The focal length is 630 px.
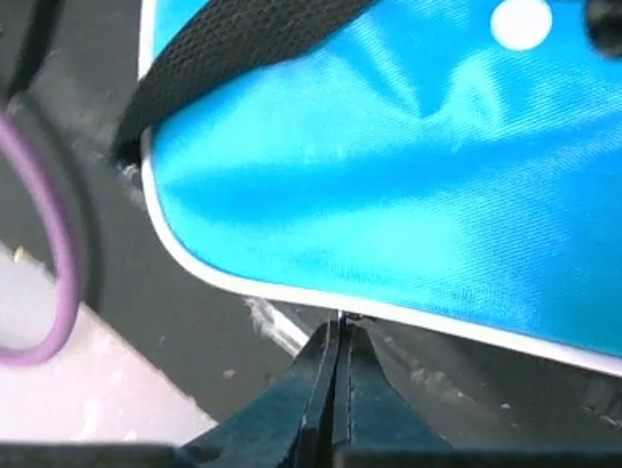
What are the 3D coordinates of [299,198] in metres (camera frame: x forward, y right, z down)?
(0.158, -0.003, -0.009)

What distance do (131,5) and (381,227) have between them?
10.5 centimetres

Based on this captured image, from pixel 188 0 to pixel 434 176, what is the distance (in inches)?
3.00

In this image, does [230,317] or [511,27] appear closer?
[511,27]

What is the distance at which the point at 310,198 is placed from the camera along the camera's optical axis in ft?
0.51

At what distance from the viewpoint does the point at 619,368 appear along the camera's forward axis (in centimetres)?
13.4

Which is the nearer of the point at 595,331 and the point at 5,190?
the point at 595,331

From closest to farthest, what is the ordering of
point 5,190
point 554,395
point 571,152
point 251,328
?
point 571,152 → point 554,395 → point 251,328 → point 5,190

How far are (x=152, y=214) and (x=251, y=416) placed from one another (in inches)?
3.89

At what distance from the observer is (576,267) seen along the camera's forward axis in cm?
13.3

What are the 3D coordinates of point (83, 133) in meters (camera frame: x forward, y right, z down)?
(0.213, -0.074, -0.033)

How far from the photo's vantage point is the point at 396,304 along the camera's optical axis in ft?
0.49

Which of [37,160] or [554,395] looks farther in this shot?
[37,160]

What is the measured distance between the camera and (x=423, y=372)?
0.18 m

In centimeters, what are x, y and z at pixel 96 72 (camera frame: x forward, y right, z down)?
(20.4, -6.7, -5.0)

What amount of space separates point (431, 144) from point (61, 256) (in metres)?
0.14

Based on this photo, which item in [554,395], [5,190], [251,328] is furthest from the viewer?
[5,190]

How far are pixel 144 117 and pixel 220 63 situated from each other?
2.7 centimetres

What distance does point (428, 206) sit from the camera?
0.14 meters

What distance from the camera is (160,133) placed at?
0.565 feet

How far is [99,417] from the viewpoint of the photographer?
0.837 ft

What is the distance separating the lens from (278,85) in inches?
6.18
